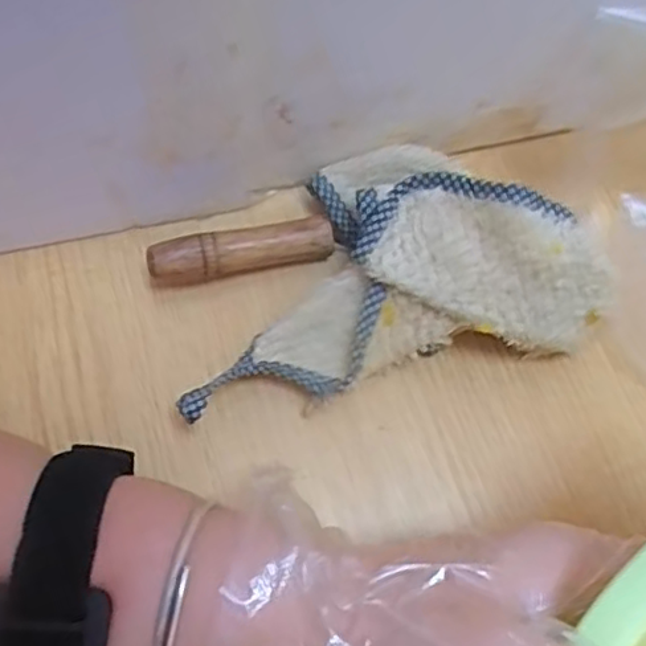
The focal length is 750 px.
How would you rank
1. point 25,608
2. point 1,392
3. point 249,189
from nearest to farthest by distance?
point 25,608 < point 1,392 < point 249,189

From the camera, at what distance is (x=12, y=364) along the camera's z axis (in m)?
0.294

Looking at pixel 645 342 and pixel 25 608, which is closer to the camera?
pixel 25 608

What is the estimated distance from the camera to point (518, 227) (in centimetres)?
27.3

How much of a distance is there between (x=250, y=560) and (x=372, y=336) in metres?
0.110

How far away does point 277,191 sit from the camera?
328 mm

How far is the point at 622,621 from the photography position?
0.181 m

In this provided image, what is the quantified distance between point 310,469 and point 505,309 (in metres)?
0.094

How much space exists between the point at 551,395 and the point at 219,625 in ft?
0.549

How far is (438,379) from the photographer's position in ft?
0.993

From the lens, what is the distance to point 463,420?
0.297m

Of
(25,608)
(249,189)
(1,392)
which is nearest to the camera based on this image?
(25,608)

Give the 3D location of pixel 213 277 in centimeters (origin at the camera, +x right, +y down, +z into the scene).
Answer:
(-4.5, -1.9, 31.1)

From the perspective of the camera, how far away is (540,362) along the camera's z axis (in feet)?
1.013

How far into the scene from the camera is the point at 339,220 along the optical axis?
316 millimetres

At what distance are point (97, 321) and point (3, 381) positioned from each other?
0.043 meters

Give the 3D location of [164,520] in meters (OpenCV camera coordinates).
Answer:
(-0.046, 0.058, 0.219)

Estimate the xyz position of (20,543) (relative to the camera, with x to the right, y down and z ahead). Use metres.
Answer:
(-0.085, 0.062, 0.208)

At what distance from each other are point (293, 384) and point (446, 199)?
0.299ft

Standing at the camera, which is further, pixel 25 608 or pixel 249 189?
pixel 249 189

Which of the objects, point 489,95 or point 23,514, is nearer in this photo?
point 23,514

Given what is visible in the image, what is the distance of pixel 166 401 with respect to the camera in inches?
11.61

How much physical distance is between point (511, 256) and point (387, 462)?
0.090 metres
